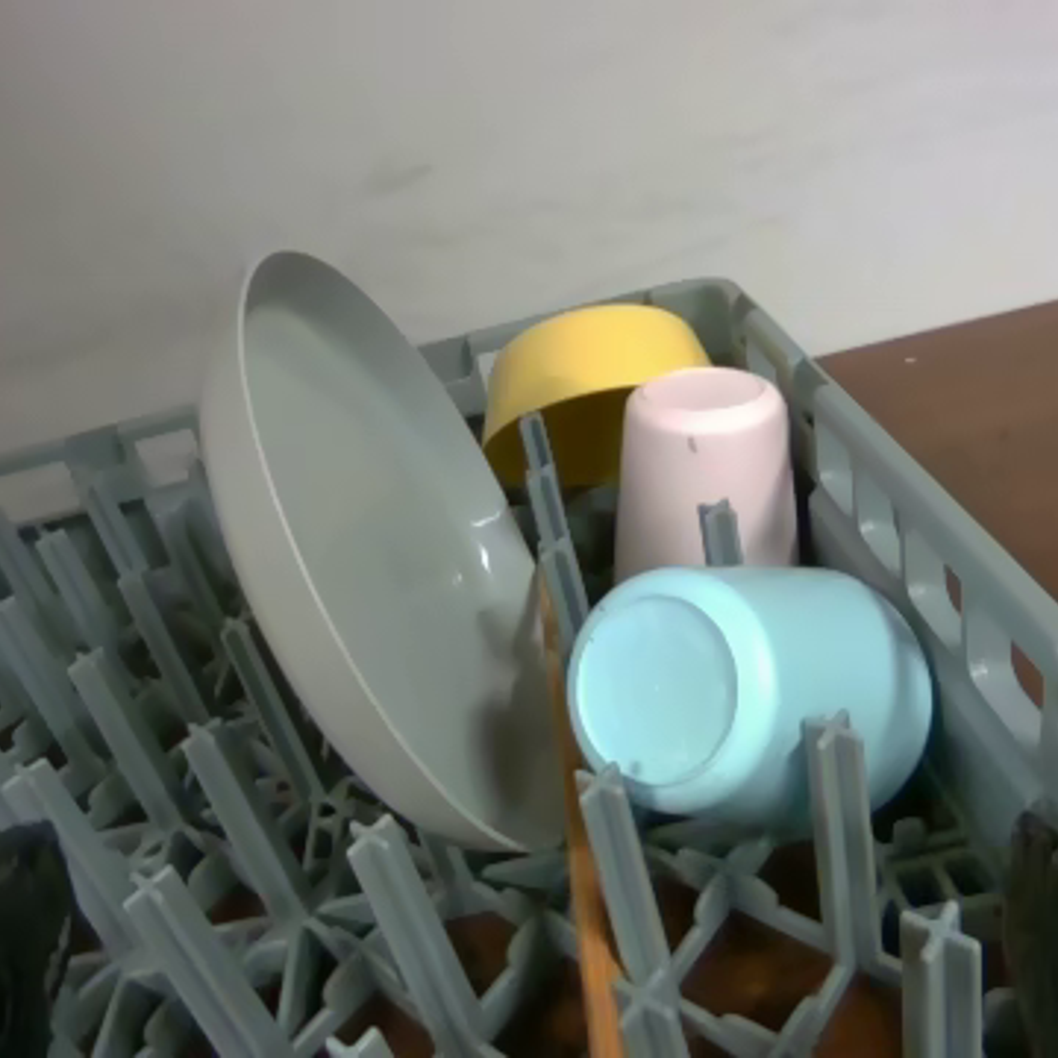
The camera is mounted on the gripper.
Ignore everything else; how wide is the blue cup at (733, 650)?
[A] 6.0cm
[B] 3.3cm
[A]

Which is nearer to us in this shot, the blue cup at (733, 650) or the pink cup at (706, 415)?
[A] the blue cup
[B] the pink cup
[A]

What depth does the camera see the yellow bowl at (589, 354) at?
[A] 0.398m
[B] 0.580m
[A]

